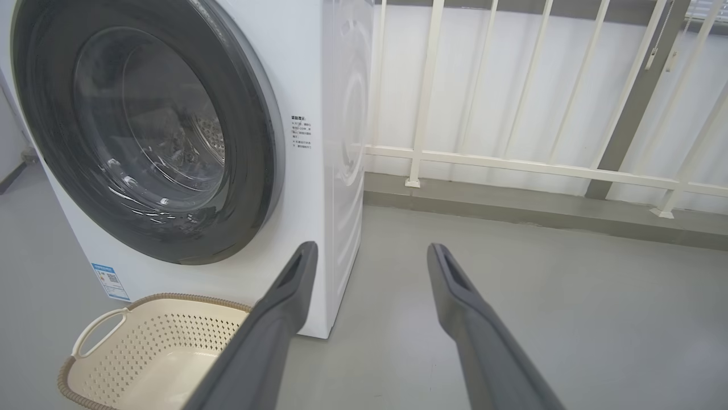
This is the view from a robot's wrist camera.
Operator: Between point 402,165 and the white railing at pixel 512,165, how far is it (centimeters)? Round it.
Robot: About 49 cm.
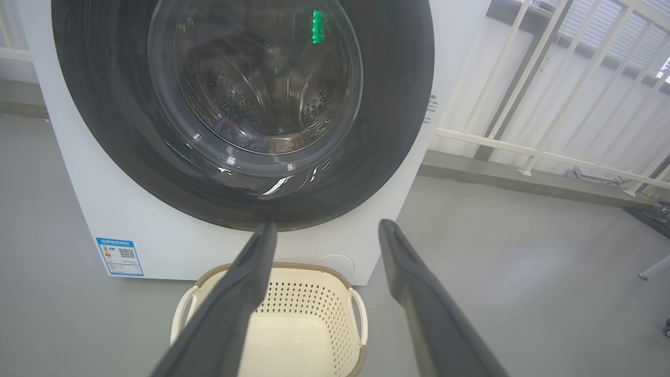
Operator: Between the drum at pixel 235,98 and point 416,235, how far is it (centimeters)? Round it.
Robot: About 76 cm.
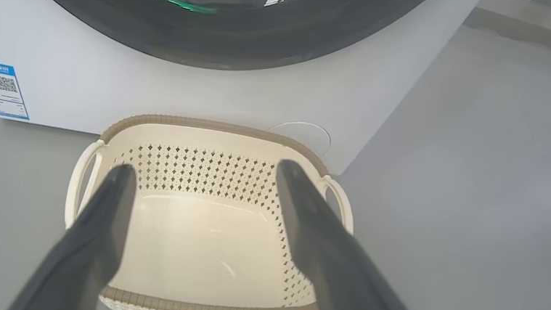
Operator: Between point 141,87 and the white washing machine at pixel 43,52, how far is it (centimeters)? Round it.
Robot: About 13 cm.
